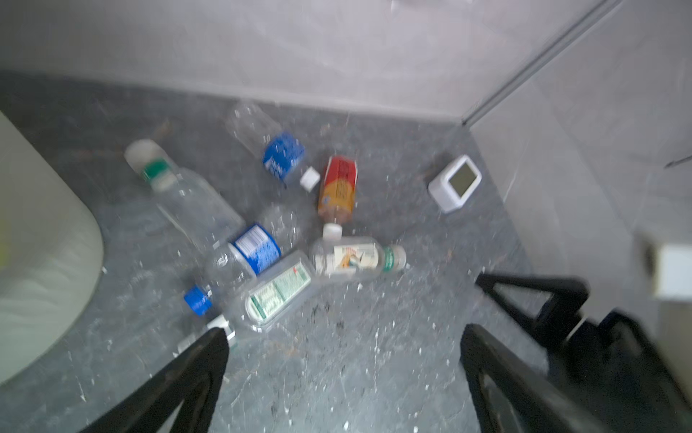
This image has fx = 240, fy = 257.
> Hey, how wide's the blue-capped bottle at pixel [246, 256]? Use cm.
It measures about 5 centimeters.
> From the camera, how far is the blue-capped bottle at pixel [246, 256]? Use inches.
Its depth is about 12 inches.
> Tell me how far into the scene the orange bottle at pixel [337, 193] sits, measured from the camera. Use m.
The orange bottle at pixel [337, 193] sits about 0.39 meters away.
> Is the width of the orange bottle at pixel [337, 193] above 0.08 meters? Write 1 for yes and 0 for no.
0
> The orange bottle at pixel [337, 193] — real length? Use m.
I'd put the orange bottle at pixel [337, 193] at 0.11 meters.
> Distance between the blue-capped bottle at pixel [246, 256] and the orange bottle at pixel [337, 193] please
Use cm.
Roughly 16 centimeters in a straight line.
